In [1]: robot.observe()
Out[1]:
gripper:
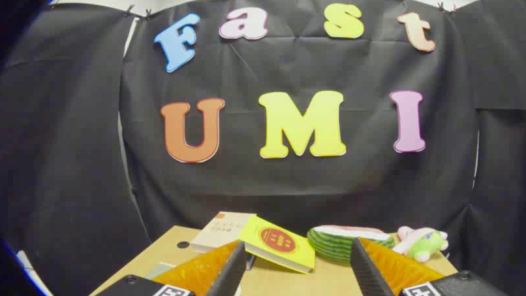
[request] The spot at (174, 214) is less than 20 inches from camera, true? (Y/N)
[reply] N
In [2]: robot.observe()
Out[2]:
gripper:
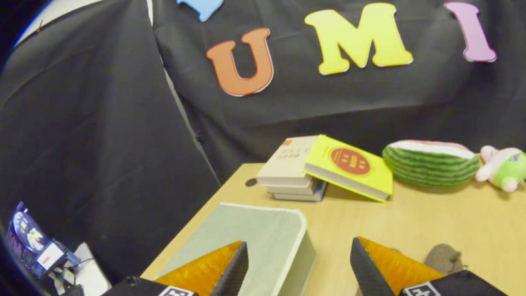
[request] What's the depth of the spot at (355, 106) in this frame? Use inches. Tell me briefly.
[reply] Close to 28.5 inches.
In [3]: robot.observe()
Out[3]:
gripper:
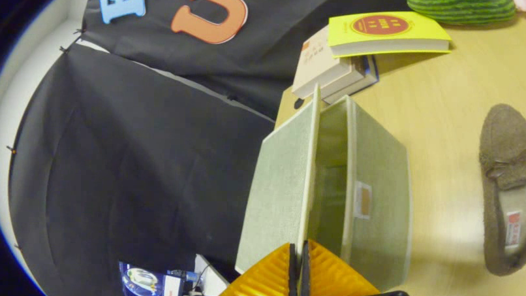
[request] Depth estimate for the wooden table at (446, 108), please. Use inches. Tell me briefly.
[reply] The wooden table at (446, 108) sits about 10.2 inches away.
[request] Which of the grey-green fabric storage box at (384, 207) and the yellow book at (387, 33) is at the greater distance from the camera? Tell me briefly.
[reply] The yellow book is deeper.
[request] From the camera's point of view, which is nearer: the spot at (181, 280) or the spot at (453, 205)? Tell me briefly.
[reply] Should be the spot at (453, 205).
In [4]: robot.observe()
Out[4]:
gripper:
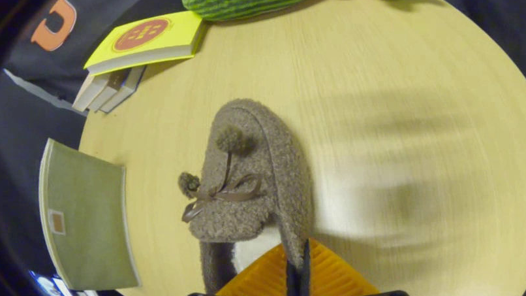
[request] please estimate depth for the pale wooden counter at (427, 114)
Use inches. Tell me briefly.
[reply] The depth is 6.3 inches.
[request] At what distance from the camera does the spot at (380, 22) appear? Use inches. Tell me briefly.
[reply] The camera is 8.9 inches from the spot at (380, 22).
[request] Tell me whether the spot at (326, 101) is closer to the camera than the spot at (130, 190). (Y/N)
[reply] Y
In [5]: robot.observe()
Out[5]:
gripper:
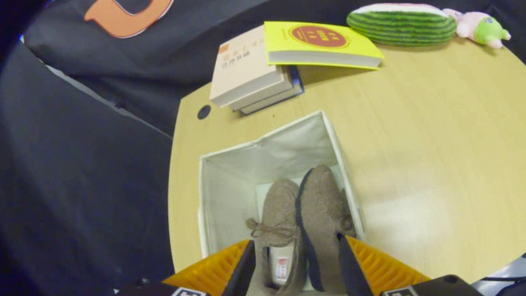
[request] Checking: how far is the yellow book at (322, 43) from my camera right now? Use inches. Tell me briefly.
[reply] Looks like 15.9 inches.
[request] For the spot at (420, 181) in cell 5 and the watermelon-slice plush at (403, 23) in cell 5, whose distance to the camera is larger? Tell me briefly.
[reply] The watermelon-slice plush at (403, 23) in cell 5 is farther.
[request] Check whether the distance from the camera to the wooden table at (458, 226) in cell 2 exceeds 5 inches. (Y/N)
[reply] Y
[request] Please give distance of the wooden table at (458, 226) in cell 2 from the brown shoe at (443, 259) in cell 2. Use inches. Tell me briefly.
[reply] Somewhere around 5.2 inches.
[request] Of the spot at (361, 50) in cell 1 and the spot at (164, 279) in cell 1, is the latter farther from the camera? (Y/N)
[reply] N
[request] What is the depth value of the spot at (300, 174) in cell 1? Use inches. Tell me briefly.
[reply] It's 33.5 inches away.
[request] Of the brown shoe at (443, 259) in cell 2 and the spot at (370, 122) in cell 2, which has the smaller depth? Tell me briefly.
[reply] The brown shoe at (443, 259) in cell 2 is nearer.
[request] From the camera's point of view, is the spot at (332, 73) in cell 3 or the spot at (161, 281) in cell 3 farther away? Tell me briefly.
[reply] My answer is the spot at (161, 281) in cell 3.
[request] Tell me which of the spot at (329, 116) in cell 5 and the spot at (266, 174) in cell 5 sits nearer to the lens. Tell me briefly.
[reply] The spot at (266, 174) in cell 5 is in front.
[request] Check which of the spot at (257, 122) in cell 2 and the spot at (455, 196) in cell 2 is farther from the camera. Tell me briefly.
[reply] Probably the spot at (257, 122) in cell 2.
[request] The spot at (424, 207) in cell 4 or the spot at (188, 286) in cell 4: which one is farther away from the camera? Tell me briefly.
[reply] The spot at (188, 286) in cell 4 is more distant.
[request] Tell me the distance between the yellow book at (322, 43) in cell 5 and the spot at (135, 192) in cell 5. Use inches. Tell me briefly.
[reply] I get 37.9 inches.
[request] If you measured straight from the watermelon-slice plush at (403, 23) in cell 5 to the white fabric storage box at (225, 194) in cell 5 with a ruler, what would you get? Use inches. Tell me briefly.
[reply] It comes to 21.6 inches.
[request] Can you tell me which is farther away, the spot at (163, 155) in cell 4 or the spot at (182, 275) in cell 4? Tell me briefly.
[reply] The farther one is the spot at (163, 155) in cell 4.
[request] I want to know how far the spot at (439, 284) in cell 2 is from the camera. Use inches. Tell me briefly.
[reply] 1.9 inches or so.
